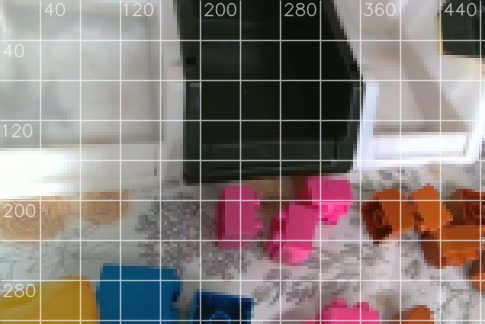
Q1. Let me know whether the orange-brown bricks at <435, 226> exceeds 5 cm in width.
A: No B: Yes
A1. A: No

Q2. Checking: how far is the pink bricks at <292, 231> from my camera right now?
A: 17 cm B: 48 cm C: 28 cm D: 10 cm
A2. C: 28 cm

